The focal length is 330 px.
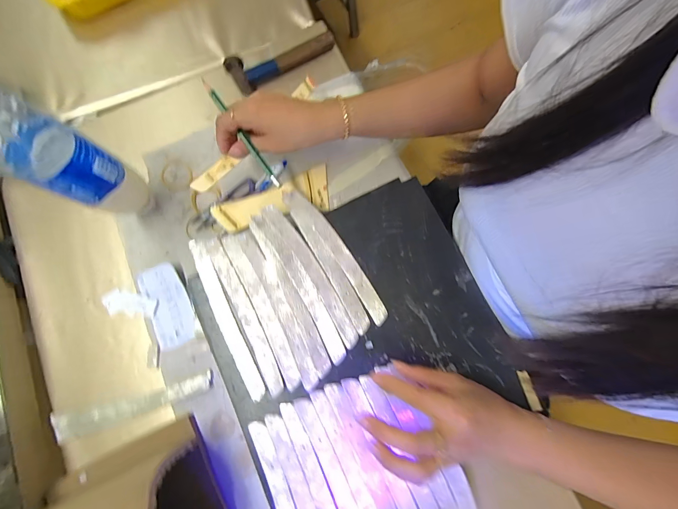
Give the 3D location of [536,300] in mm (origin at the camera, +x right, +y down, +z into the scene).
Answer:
(146, 34, 241)

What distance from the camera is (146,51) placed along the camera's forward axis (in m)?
0.508

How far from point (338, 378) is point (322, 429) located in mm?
53

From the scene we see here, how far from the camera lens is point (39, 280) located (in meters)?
0.433

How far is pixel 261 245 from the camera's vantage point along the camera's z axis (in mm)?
389

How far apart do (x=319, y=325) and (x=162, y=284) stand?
21.1 cm

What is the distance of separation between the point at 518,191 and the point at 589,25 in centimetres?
9.8

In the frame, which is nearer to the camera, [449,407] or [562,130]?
[562,130]

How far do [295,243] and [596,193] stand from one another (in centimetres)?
28.2

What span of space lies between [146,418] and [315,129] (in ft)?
1.297

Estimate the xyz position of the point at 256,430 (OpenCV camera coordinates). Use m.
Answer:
(-0.088, 0.187, 0.348)

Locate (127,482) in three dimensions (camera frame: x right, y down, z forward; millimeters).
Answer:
(-218, 235, 336)

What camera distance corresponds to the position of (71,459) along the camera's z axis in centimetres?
38.5

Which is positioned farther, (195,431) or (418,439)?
(195,431)

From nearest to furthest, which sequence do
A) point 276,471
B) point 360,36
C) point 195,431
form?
point 276,471
point 195,431
point 360,36

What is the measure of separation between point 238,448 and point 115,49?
0.607 meters

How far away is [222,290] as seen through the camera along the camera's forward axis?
37.7 cm

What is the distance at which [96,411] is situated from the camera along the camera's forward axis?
39.4 centimetres

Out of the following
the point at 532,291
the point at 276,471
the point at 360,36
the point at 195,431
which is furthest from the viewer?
the point at 360,36

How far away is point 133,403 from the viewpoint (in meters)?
0.396

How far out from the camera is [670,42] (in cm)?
14.7

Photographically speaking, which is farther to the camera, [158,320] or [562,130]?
[158,320]

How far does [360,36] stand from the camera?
1.376 metres
